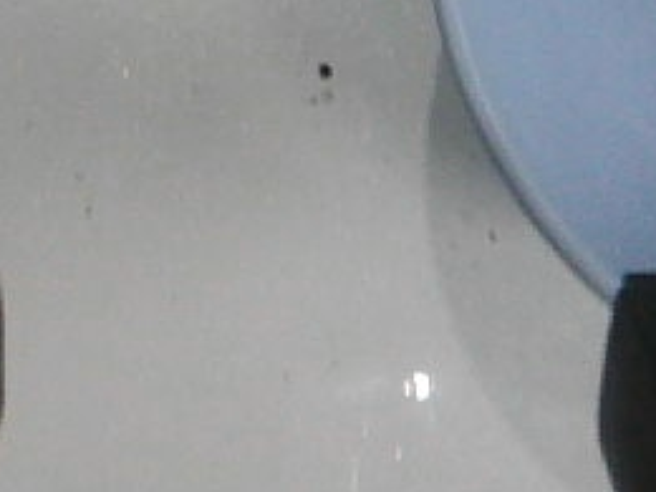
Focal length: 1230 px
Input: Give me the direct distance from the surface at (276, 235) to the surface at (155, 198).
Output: 2.2cm
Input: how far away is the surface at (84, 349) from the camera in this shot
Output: 22.1cm
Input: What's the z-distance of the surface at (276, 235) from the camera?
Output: 22.1cm
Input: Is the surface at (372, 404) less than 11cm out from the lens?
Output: no
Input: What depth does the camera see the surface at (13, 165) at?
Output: 21.8cm
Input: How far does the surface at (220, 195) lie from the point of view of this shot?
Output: 22.0cm
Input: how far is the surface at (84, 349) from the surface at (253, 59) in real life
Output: 5.9cm
